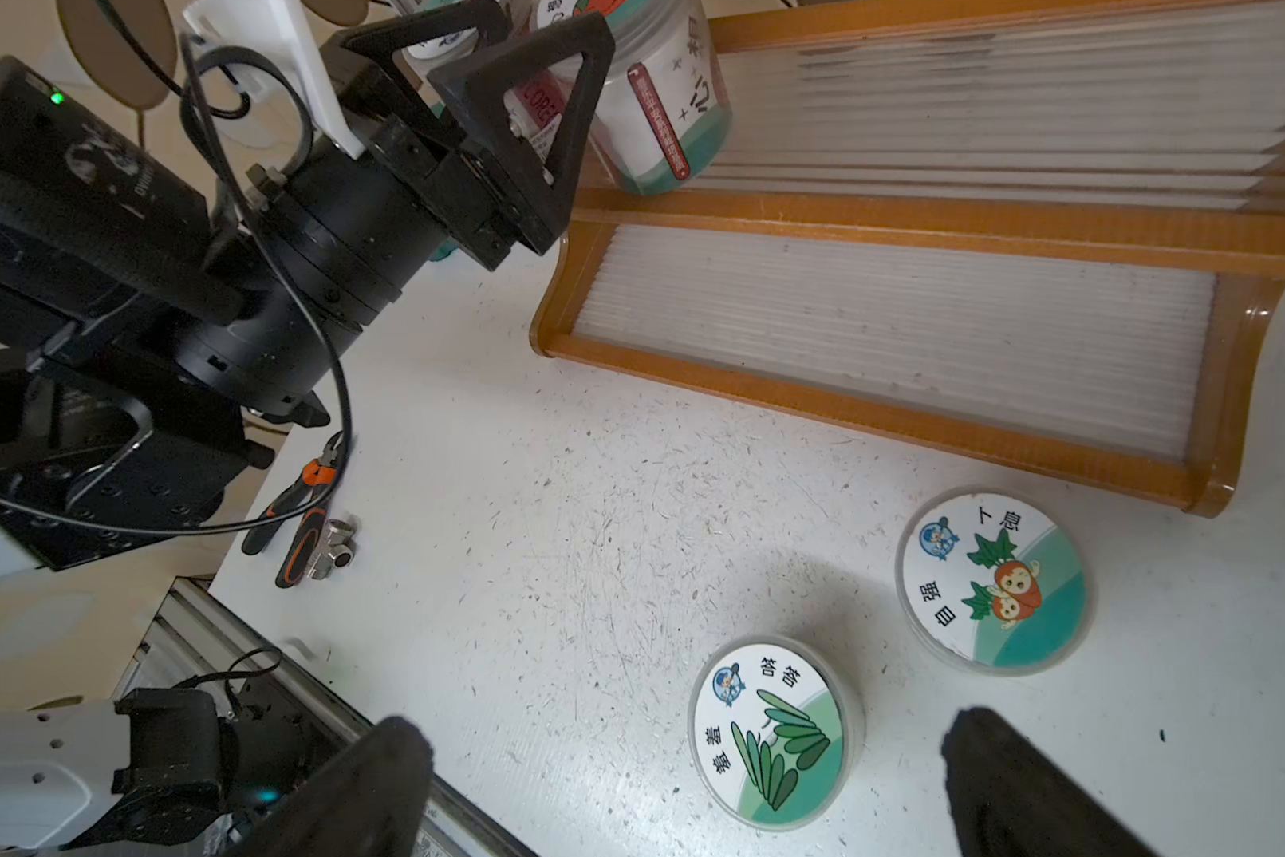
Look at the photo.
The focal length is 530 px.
<question>Let's figure out how wide the leaf-lid container is. A rough figure will do. Tell me briefly.</question>
<answer>3 inches, roughly.</answer>
<question>Of the orange-brown wooden shelf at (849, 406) and the leaf-lid container, which sits deeper in the scene? Answer in a sentence.</question>
<answer>The orange-brown wooden shelf is deeper.</answer>
